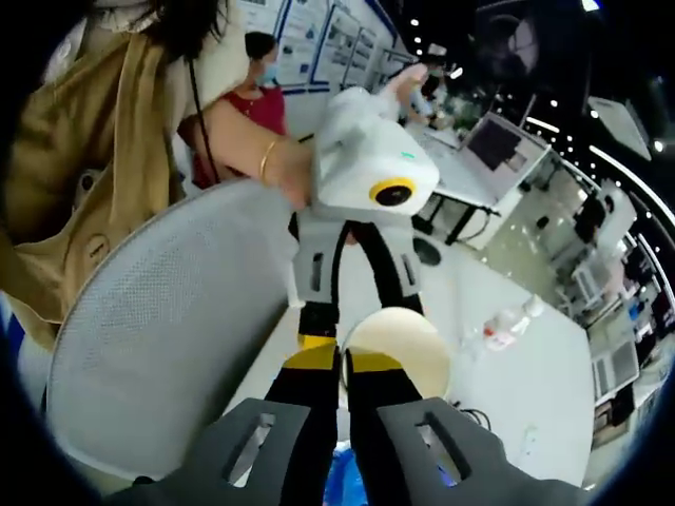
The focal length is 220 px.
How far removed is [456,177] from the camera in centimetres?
55.6

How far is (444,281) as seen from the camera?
0.462 metres

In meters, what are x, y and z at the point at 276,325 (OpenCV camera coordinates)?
(-0.097, 0.113, 0.308)

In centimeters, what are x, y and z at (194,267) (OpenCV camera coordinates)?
(-15.7, 1.9, 20.0)

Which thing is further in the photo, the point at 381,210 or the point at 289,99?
the point at 289,99

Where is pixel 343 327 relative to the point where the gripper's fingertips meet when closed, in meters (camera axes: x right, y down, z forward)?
(-0.009, 0.067, 0.206)

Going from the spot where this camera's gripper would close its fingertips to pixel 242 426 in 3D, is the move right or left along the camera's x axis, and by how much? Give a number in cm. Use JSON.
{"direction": "left", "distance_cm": 4.0}

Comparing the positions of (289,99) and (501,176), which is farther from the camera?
(289,99)

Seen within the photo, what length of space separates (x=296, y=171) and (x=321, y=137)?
2.50 inches

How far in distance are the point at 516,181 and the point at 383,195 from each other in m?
0.557

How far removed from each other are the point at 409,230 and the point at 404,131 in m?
0.083

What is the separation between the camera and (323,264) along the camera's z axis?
145mm

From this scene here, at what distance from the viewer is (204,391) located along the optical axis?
0.687 feet

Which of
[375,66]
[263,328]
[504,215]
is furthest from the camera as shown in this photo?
[375,66]

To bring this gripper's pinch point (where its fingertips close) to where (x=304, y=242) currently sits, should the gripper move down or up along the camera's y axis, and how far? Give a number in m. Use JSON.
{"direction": "up", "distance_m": 0.059}

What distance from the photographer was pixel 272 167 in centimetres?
19.9

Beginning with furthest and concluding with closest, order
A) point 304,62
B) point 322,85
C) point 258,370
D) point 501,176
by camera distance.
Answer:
1. point 322,85
2. point 304,62
3. point 501,176
4. point 258,370

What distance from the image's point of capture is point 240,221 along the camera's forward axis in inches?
9.59

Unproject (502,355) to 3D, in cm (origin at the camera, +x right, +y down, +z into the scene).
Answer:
(35.1, 23.4, 35.3)

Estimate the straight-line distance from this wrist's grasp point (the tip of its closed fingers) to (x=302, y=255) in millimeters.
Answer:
65

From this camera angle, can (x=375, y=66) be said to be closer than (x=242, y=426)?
No

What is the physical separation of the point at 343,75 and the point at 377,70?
1.391m

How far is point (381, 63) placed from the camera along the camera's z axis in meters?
3.183

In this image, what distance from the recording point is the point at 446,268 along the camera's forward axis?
49.5 cm

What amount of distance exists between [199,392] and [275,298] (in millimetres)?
187

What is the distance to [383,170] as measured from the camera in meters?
0.106

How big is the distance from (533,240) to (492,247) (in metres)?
1.555
